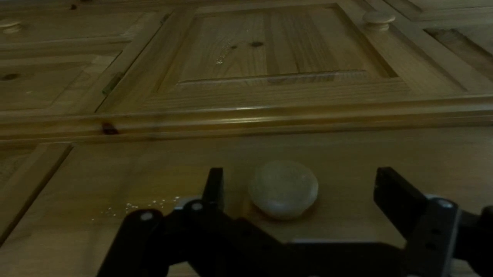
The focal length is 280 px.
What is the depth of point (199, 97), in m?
0.31
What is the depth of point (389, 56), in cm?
35.2
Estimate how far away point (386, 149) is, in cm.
22.6
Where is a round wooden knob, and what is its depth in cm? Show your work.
Location: (284, 189)
Edges: (253, 173), (312, 204)
Size in pixels = √((312 - 253)² + (204 - 173)²) = 67 px
Real size ≈ 4.2 cm
Depth = focal length · real size / size in pixels = 280 · 4.2 / 67 = 17.6 cm
